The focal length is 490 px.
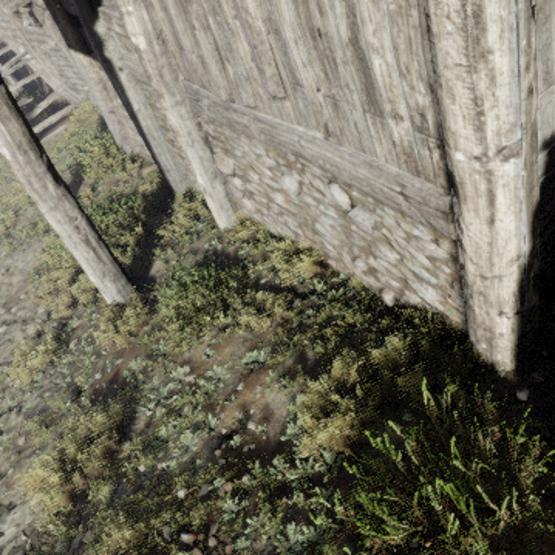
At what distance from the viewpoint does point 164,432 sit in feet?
18.4

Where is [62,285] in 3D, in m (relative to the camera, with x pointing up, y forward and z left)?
(-0.05, 9.54, 3.84)

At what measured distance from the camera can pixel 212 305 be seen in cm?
648

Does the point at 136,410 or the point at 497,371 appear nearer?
the point at 497,371

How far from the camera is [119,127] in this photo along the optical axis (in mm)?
10965

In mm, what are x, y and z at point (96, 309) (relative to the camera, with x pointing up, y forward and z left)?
(-428, 8302, 2800)

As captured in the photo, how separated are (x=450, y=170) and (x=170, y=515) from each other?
146 inches

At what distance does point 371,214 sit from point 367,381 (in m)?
1.50

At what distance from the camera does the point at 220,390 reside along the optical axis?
5.68m

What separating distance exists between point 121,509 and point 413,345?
3.09m

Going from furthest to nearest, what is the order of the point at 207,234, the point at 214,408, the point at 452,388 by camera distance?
1. the point at 207,234
2. the point at 214,408
3. the point at 452,388

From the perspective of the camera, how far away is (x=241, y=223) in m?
7.85

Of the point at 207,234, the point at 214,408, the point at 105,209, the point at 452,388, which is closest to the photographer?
the point at 452,388

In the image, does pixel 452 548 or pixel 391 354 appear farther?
pixel 391 354

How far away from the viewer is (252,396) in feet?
17.6

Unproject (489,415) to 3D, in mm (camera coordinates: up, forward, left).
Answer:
(-935, 3544, -1491)

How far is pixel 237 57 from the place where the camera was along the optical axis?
15.1ft

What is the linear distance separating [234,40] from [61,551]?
16.1 ft

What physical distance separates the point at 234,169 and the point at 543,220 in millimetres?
4200

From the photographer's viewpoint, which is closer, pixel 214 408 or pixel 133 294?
pixel 214 408

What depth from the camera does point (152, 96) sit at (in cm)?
793

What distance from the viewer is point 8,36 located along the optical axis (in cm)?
1528

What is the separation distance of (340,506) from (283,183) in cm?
307
